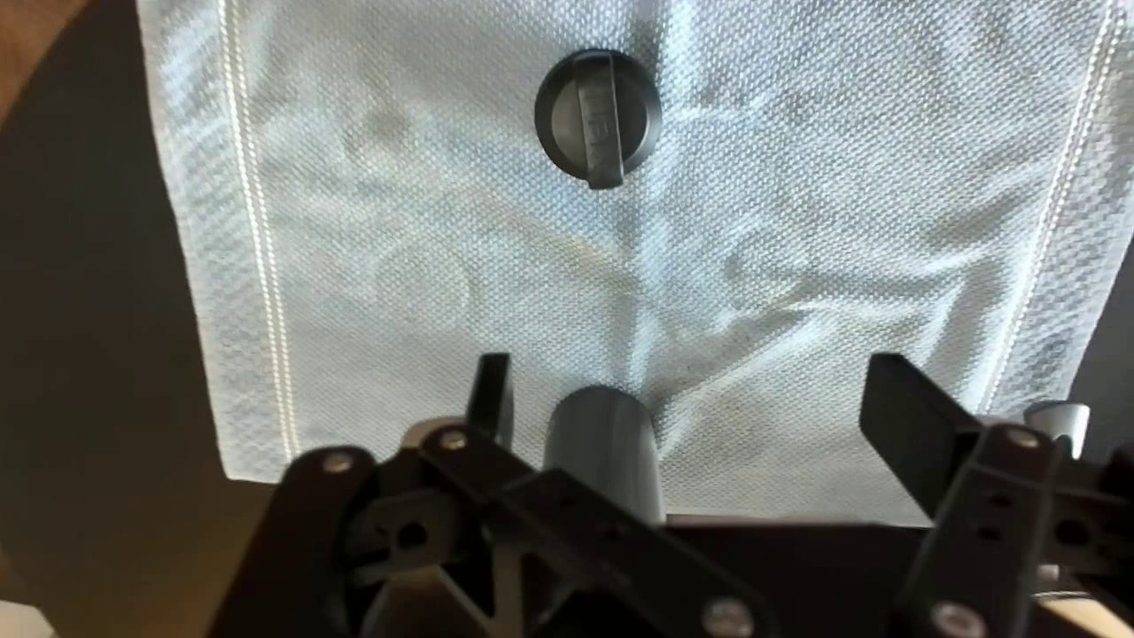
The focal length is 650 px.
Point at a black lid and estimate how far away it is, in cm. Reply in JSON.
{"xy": [596, 91], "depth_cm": 34.7}
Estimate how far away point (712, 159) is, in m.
0.437
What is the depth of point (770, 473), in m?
0.532
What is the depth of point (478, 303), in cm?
48.1
